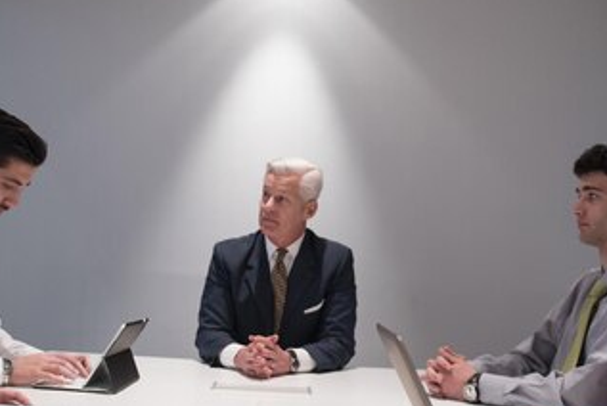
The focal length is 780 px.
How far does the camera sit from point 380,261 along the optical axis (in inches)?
181

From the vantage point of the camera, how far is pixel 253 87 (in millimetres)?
4652

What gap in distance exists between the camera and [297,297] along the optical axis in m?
3.33

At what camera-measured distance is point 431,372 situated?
2.56m

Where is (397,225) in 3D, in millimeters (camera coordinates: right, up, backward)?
(550, -135, -4613)

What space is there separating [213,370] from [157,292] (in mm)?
1834

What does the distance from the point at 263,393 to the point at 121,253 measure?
242cm

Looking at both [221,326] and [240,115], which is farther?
[240,115]

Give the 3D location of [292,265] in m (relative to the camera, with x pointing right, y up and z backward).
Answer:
(-0.05, -0.27, -3.39)

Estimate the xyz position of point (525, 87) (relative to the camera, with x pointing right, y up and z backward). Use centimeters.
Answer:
(129, 67, -469)

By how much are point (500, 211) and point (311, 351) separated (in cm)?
210

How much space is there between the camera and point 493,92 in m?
4.68

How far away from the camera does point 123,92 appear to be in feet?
15.1

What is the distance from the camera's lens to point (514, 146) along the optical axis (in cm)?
465

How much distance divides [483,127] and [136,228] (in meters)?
2.12

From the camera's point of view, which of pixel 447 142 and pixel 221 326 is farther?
pixel 447 142

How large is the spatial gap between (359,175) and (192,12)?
1379 mm

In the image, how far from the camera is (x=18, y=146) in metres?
2.67

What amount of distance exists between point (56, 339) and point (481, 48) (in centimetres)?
305

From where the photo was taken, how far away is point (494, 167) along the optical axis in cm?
464

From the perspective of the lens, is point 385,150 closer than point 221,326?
No
